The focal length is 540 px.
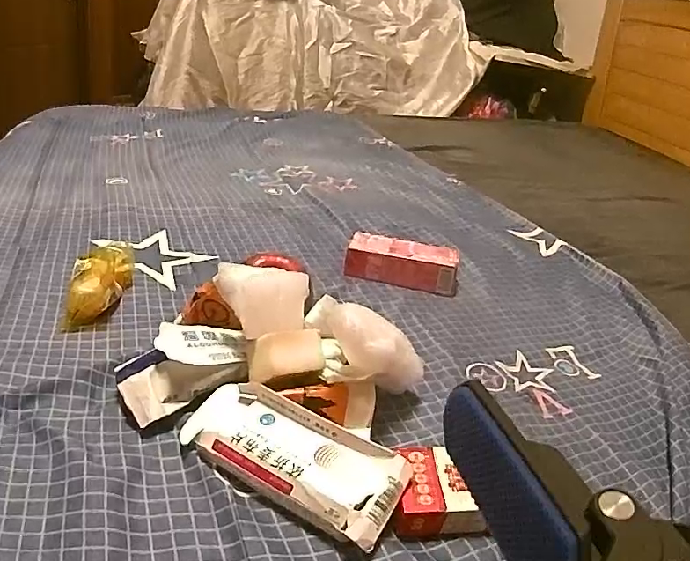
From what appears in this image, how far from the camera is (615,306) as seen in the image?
1.946 ft

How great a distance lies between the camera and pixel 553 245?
74.1cm

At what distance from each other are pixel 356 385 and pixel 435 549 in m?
0.137

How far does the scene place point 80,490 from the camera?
27.2 cm

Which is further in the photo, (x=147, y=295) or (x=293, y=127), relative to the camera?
(x=293, y=127)

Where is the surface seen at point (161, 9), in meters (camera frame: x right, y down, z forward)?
(-0.546, -0.860, 1.480)

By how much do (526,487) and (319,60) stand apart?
166.4 cm

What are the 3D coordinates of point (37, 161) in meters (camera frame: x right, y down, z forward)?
(-0.520, -0.204, 0.801)

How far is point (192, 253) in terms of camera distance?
1.883 ft

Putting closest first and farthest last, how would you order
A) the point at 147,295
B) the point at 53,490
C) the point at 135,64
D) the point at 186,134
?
1. the point at 53,490
2. the point at 147,295
3. the point at 186,134
4. the point at 135,64

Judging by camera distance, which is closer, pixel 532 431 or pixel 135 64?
pixel 532 431

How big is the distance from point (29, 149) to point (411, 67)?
1.229 meters

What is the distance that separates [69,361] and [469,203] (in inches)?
25.93

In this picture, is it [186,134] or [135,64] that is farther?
[135,64]

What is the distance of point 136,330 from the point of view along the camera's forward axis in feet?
1.401

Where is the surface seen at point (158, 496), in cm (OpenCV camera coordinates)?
(-10.3, 12.8, 28.4)

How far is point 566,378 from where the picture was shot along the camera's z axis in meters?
0.456

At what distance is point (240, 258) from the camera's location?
0.580 meters

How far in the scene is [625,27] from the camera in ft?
5.048

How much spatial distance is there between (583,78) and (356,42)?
0.811 meters

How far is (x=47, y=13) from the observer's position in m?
1.977

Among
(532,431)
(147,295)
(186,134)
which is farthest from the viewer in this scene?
(186,134)

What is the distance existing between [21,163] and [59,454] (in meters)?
0.686
